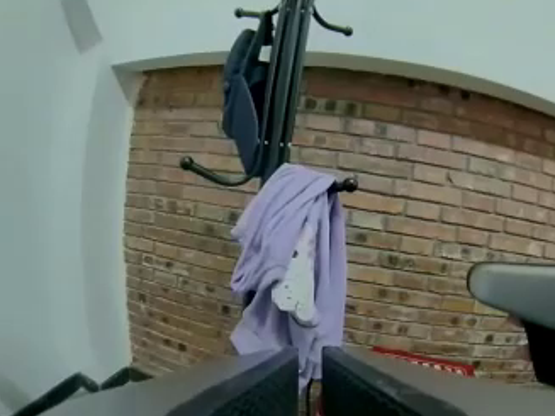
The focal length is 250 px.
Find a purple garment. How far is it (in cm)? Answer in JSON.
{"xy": [296, 197], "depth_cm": 33.8}
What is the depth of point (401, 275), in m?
0.80
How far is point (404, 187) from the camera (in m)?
0.77
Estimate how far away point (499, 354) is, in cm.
76.1
